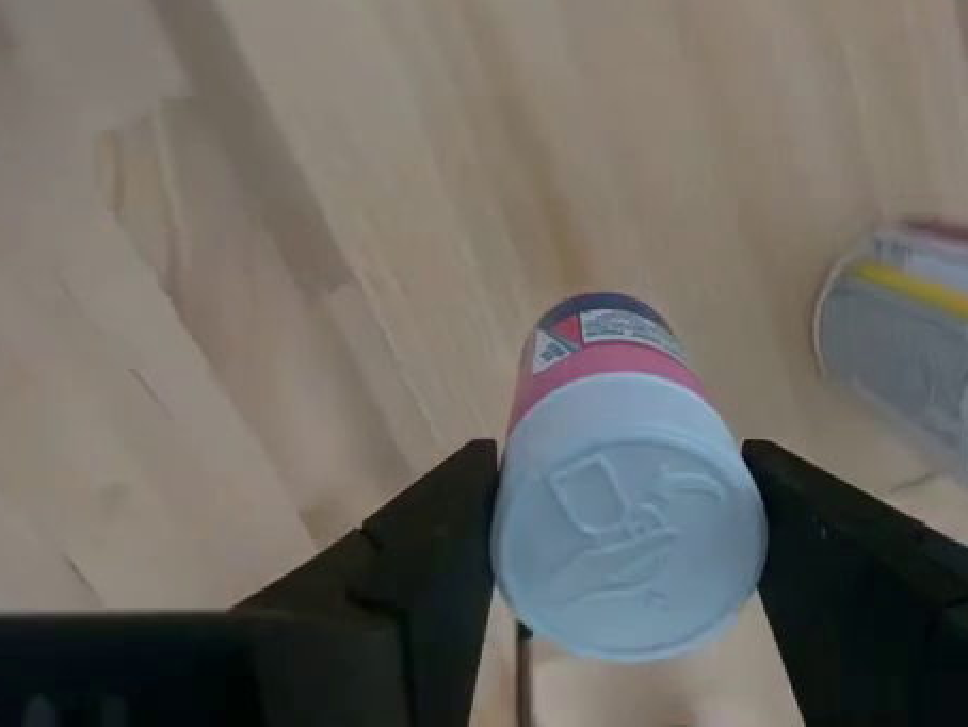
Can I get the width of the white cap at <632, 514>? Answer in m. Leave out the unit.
0.035
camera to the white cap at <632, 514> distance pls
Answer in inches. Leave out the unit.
3.6
